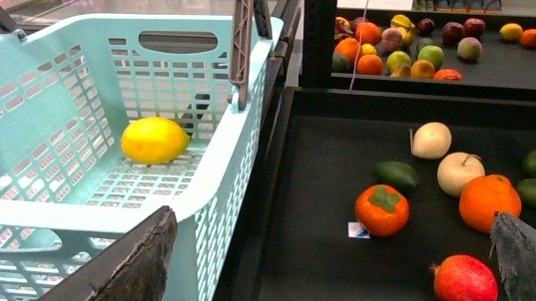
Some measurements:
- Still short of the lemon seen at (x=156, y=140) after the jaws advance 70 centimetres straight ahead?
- no
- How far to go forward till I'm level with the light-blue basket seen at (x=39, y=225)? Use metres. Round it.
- 0.06 metres
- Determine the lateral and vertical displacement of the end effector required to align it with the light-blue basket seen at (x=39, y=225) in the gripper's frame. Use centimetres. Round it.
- 13 centimetres left, 6 centimetres down
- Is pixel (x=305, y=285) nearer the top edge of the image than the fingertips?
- no
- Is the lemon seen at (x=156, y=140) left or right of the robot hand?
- left
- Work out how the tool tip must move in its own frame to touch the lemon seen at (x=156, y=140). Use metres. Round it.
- 0.19 metres left, 0.19 metres down, 0.36 metres forward
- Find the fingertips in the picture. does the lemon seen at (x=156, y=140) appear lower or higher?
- higher
